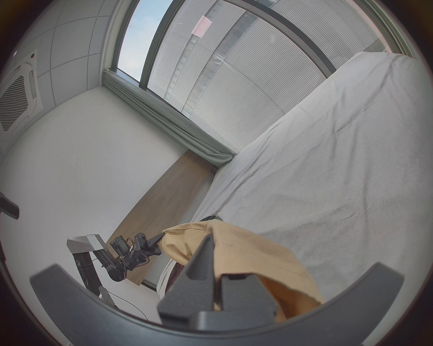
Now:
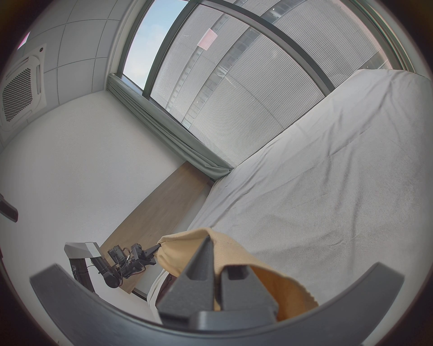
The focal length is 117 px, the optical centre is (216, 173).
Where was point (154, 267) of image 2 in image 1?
[161, 256]
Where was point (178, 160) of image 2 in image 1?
[180, 149]
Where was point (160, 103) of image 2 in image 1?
[158, 93]
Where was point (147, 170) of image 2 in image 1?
[149, 161]
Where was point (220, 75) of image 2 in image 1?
[217, 63]
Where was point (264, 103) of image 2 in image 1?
[265, 86]
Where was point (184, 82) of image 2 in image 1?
[181, 70]
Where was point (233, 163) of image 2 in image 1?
[236, 149]
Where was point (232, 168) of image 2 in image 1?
[235, 154]
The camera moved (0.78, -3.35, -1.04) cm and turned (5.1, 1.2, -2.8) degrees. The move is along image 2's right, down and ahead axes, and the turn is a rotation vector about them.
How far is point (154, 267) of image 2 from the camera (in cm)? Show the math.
In image 1: (161, 256)
Lens distortion: too large to triangulate
Depth by eye ≈ 70.7 cm
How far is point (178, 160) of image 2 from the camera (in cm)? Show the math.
In image 1: (180, 149)
Lens distortion: small
Without the rotation = (180, 149) rotated by (-5.1, -1.2, 2.8) degrees = (179, 158)
Disparity in y = 158 - 160 = -2 px, too small to triangulate
Depth by eye ≈ 148.9 cm
